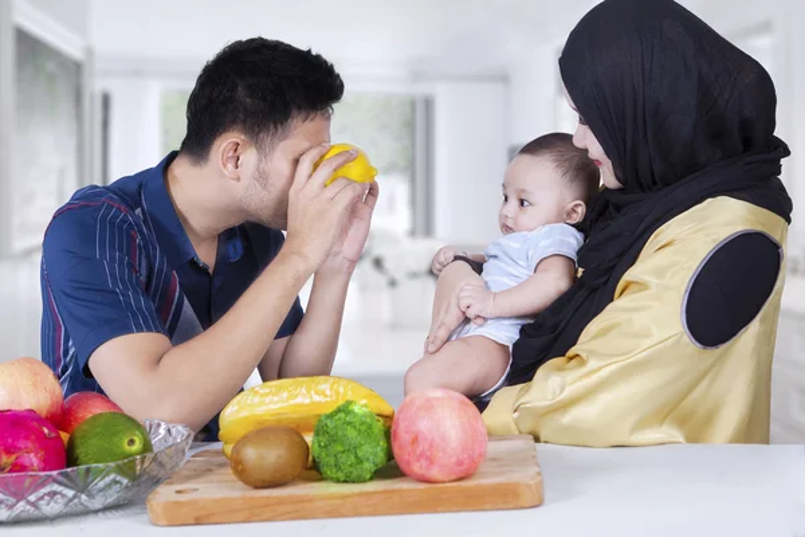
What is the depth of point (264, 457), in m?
1.056
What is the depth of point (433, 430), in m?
1.065
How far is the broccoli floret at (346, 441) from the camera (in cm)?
108.2
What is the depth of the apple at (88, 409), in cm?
120.8
